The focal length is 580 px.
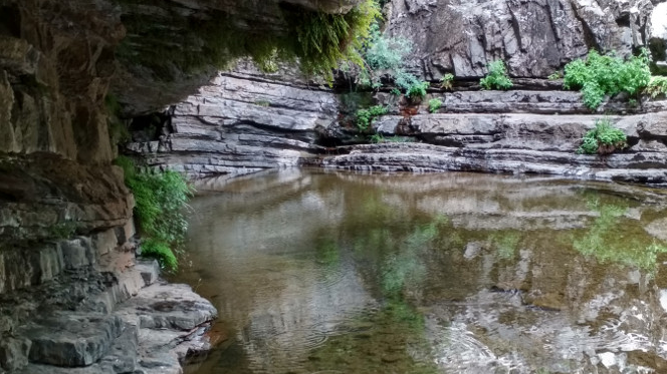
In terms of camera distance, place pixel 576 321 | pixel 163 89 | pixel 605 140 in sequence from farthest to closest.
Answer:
pixel 605 140 → pixel 163 89 → pixel 576 321

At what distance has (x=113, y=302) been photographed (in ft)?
17.7

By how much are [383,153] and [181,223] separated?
11712mm

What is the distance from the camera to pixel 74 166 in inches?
214

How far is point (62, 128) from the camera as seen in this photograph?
16.7 feet

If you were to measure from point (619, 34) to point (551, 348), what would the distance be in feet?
54.2

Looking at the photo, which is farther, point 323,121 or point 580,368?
point 323,121

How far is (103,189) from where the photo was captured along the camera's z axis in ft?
19.5

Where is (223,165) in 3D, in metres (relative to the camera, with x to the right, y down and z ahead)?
(-3.69, -0.73, 20.30)

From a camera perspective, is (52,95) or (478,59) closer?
(52,95)

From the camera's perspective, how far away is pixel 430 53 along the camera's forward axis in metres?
21.8

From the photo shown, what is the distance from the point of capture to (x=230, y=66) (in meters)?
9.05

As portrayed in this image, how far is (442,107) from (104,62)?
16.1 meters

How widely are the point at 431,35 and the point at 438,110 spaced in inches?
126

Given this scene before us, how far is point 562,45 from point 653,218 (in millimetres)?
11229

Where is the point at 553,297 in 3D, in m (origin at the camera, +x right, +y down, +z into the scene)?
(2.37, 1.19, 6.07)

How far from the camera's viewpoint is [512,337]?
16.8ft

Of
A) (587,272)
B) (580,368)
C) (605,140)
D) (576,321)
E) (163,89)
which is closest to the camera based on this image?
(580,368)

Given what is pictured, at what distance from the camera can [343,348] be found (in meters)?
5.09

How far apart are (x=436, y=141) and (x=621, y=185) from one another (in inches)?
279

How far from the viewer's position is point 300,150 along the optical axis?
2212 cm

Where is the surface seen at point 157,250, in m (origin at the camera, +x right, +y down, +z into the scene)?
(-2.10, 0.76, 7.31)

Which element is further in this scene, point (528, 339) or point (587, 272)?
point (587, 272)
